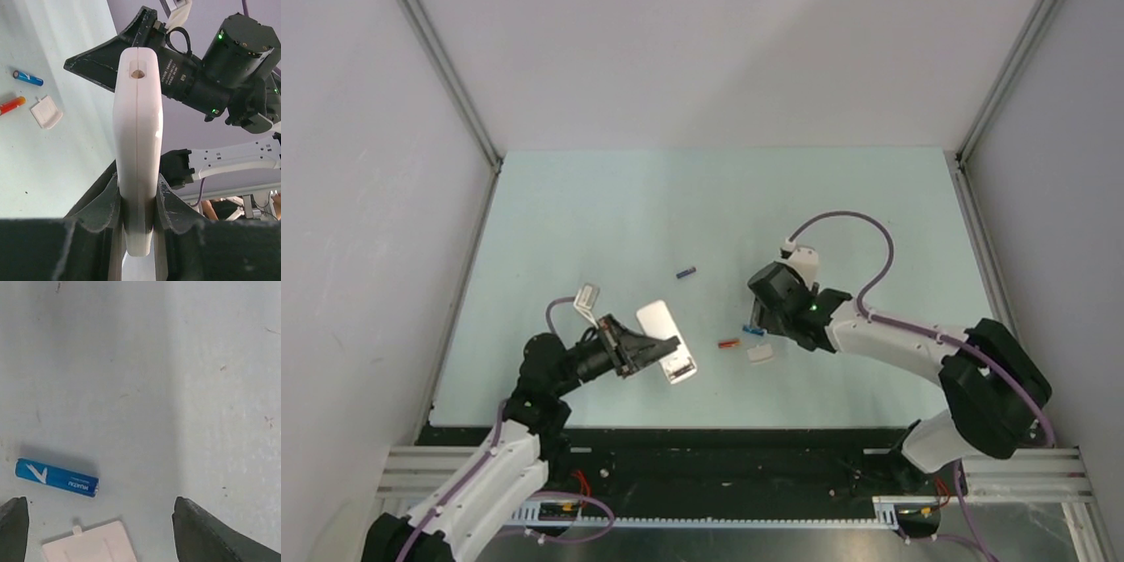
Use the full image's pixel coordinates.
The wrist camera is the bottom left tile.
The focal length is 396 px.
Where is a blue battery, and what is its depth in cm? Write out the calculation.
Location: (56, 479)
Edges: (15, 466), (97, 488)
Span in the image = sqrt((97 - 15)^2 + (488 - 466)^2) = 85 px
True span ≈ 4.4 cm
Distance from the camera = focal length * true span / span in the image = 396 * 4.4 / 85 = 20.5 cm
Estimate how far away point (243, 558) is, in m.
0.088
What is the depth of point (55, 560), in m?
0.218
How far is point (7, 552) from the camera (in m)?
0.118
